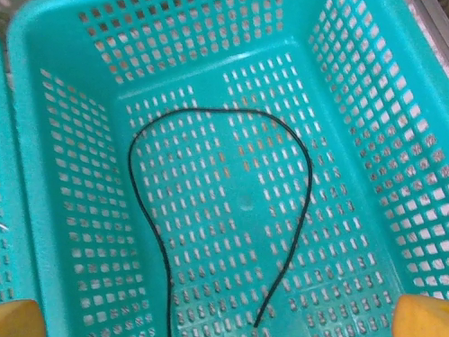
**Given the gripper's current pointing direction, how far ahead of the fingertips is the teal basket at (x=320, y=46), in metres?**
about 0.256 metres

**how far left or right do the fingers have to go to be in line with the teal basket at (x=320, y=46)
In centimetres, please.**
right: 9.4 centimetres

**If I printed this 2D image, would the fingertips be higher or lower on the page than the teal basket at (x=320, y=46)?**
lower

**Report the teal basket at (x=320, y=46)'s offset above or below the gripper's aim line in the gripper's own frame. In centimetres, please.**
up: 4.9 centimetres

